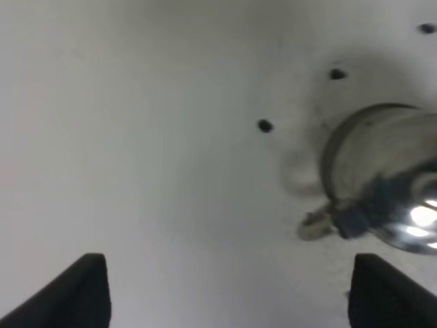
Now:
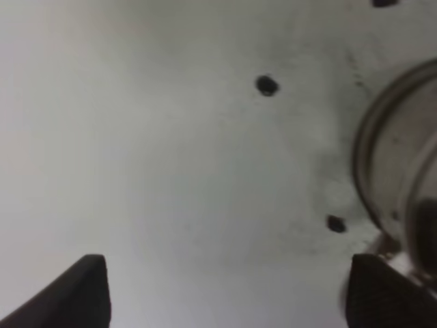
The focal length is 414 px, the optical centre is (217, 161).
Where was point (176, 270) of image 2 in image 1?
[199, 257]
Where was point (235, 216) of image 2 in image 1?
[246, 212]
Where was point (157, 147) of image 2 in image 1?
[189, 162]
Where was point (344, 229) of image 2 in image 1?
[324, 219]
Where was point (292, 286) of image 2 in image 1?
[288, 264]
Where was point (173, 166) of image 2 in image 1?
[201, 176]
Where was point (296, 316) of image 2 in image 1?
[291, 288]
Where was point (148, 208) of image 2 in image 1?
[180, 209]
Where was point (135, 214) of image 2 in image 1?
[169, 213]
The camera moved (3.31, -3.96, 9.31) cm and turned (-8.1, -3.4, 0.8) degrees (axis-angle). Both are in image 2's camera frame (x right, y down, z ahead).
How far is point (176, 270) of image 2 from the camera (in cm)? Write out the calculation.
Match in image 1: (199, 257)
Lens distortion: small
With the camera's turn undone = (199, 257) rotated by (8.1, 3.4, -0.8) degrees = (225, 197)
Parallax in y = 197 − 270 = -73 px
Pixels from centre = 197 − 161 = 36 px
Depth = (focal length × move down − pixels from centre × move ahead) ÷ parallax = (414 × (-3.96) − 36 × 9.31) ÷ (-73) = (-1639.44 − 335.16) ÷ (-73) = -1974.6 ÷ (-73) = 27.0 cm
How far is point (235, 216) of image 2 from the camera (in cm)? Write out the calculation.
Match in image 1: (246, 212)
Lens distortion: small
With the camera's turn undone = (246, 212) rotated by (8.1, 3.4, -0.8) degrees = (271, 153)
Parallax in y = 153 − 216 = -63 px
Pixels from centre = 153 − 161 = -8 px
Depth = (focal length × move down − pixels from centre × move ahead) ÷ parallax = (414 × (-3.96) − (-8) × 9.31) ÷ (-63) = (-1639.44 − (-74.48)) ÷ (-63) = -1564.96 ÷ (-63) = 24.8 cm
